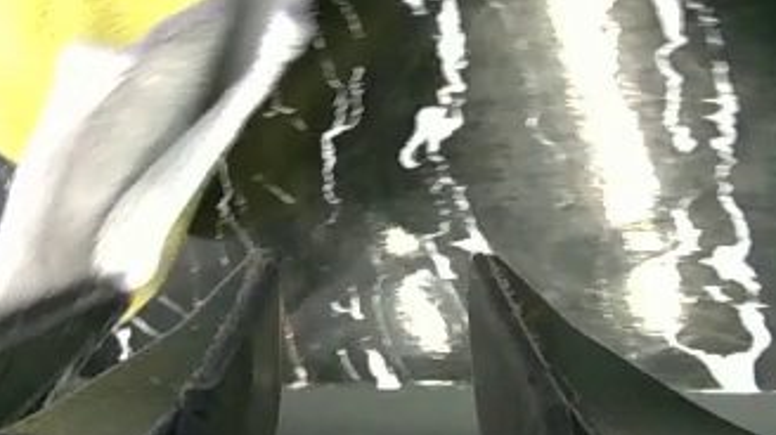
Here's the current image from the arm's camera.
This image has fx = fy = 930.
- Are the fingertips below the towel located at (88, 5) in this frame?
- yes
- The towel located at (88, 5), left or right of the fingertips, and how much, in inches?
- left 3.5 in
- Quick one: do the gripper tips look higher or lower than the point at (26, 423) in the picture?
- higher
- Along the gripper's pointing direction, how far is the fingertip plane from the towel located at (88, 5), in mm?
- 137 mm
